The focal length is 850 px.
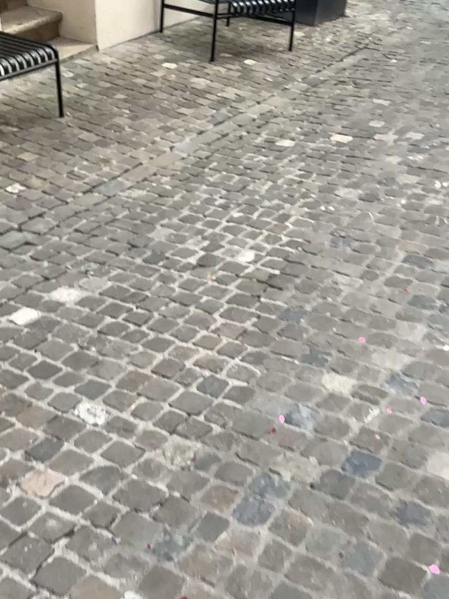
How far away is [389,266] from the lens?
328cm

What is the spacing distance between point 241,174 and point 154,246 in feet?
2.92

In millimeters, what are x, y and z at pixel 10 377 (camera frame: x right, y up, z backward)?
(-657, -241, -2603)

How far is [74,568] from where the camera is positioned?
6.30ft

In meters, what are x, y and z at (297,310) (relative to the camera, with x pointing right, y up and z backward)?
(0.25, -0.04, -2.98)

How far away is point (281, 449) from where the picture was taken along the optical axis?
230 centimetres

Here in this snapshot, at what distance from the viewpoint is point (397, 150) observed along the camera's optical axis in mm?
4464

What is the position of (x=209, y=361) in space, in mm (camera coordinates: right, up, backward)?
(-46, -197, -2682)

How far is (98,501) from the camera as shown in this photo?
2.12 meters

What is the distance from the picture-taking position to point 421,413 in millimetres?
2432

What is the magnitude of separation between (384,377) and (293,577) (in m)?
0.86

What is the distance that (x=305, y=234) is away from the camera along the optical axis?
354cm

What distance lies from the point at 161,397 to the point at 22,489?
1.72ft

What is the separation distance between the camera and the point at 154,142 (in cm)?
453

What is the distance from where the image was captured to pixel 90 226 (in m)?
3.61
